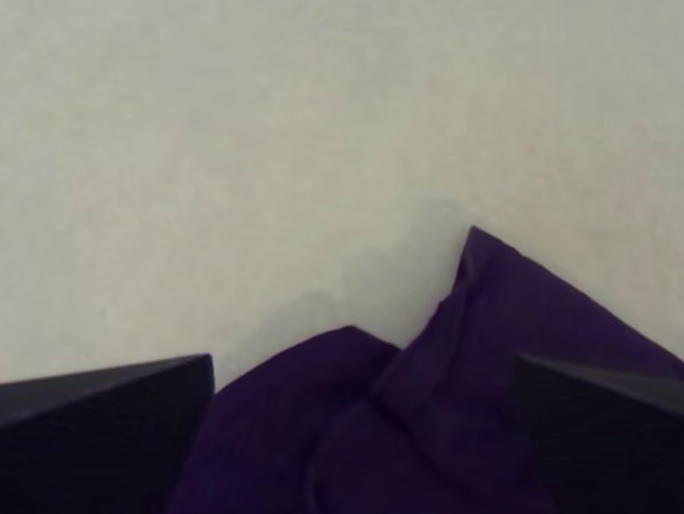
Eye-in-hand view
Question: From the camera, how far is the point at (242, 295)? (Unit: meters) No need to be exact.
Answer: 0.21 meters

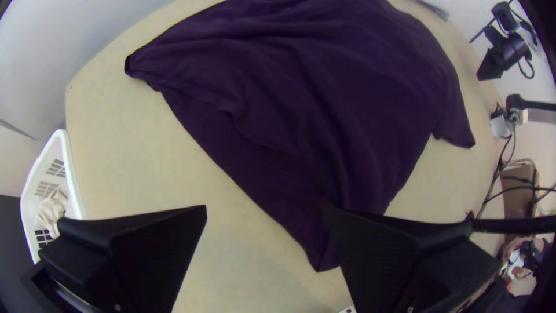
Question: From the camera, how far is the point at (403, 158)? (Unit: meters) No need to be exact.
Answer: 0.24 meters

